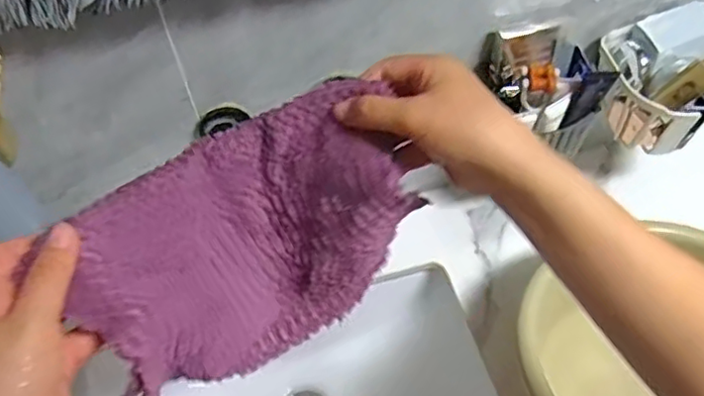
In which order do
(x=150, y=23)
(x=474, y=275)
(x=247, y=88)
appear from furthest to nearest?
(x=474, y=275) > (x=247, y=88) > (x=150, y=23)

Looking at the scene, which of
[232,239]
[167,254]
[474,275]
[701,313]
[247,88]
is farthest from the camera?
[474,275]

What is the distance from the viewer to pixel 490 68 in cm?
65.5

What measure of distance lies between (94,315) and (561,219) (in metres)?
0.259

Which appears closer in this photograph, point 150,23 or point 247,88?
point 150,23

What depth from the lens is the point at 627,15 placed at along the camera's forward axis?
0.687 meters

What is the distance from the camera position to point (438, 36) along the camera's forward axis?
63.7 cm

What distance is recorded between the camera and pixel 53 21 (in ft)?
1.557

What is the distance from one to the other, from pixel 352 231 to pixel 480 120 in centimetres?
11.3

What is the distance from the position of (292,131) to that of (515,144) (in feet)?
0.478

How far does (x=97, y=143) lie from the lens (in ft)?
2.063

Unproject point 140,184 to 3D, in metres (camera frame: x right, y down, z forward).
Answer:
(-0.125, -0.007, 0.380)

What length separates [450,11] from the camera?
619 millimetres

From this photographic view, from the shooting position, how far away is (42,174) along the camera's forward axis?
62.6 cm

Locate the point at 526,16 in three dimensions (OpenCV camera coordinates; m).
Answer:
(0.178, -0.184, 0.644)

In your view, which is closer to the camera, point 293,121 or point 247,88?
point 293,121

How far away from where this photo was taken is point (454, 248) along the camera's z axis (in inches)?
29.49

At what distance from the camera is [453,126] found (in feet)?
1.167

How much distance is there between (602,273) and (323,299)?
0.206 m

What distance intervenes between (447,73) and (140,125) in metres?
0.365

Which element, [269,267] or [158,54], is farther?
[158,54]

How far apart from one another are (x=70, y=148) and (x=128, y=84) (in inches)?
3.56

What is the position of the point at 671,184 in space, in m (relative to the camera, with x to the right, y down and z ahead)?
(0.425, -0.017, 0.821)
